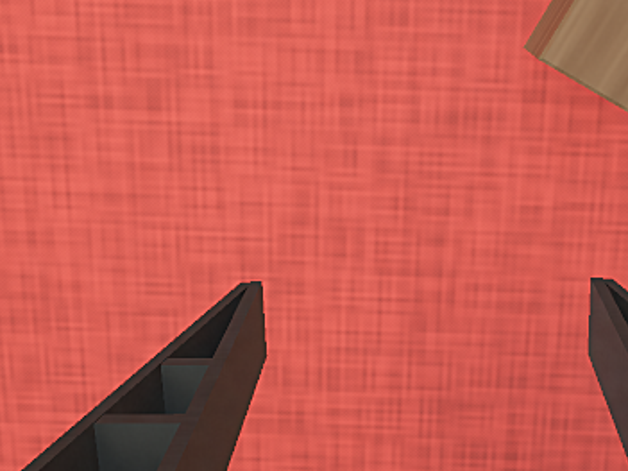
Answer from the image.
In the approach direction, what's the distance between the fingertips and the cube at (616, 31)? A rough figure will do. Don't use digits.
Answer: Four centimetres
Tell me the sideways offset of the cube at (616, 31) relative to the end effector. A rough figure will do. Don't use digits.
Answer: Right four centimetres
